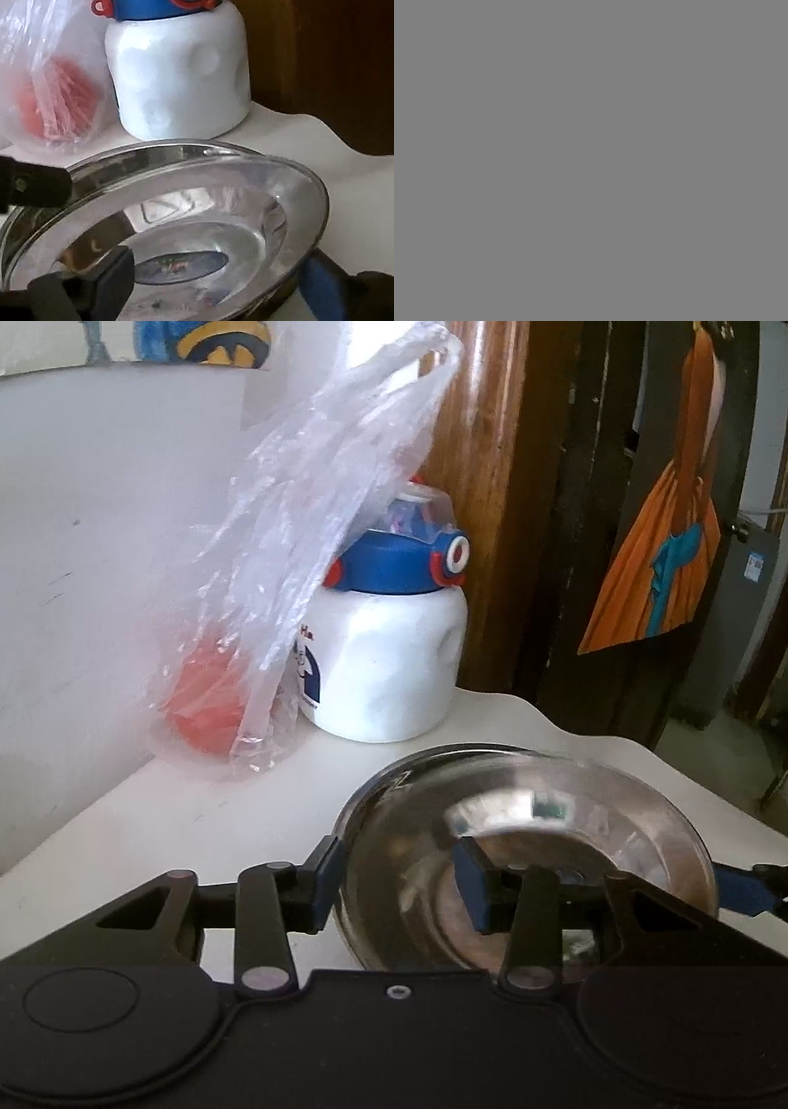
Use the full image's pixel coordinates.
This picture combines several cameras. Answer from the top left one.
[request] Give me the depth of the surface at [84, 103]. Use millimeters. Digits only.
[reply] 337
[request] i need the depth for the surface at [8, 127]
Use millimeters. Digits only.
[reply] 378
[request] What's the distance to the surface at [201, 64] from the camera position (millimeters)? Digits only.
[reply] 302
